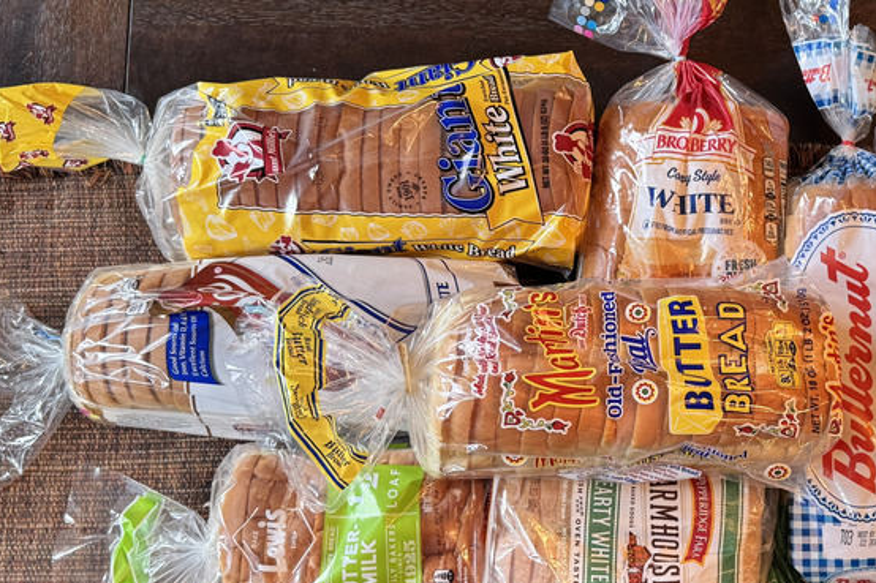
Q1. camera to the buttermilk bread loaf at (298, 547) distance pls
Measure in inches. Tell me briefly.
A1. Looks like 27.6 in.

